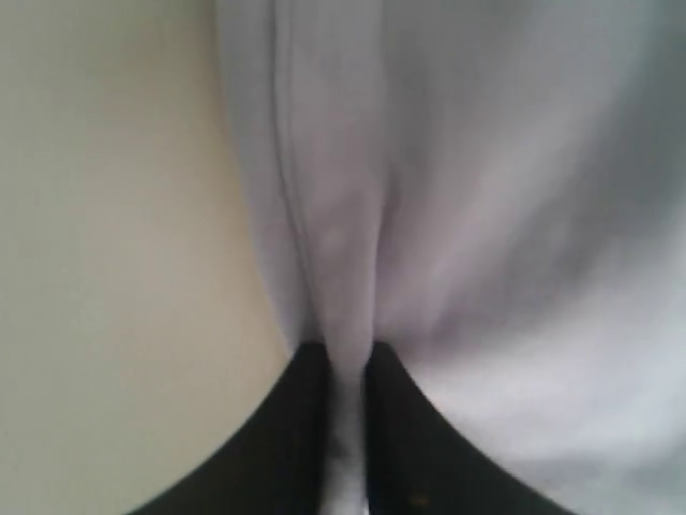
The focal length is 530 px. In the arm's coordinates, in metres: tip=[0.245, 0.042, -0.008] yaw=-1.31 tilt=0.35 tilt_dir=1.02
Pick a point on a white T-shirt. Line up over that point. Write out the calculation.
White T-shirt: at (343, 279)
Going straight down, the gripper lands at: (348, 385)
Gap right in the image ≈ -0.002 m
Gap up in the image ≈ 0.025 m
Image right, in the arm's axes = (cos(yaw), sin(yaw)) = (cos(-1.31), sin(-1.31)) = (0.258, -0.966)
Image up, in the arm's axes = (-sin(yaw), cos(yaw)) = (0.966, 0.258)
Move = gap right · image right + gap up · image up = -0.002 · (0.258, -0.966) + 0.025 · (0.966, 0.258) = (0.024, 0.008) m
Target = tip + move = (0.245, 0.042) + (0.024, 0.008) = (0.269, 0.050) m
Length of the move = √(0.024² + 0.008²) = 0.025 m
Lined up before the move (within 0.02 m)? 0.025 ≥ 0.02, so no
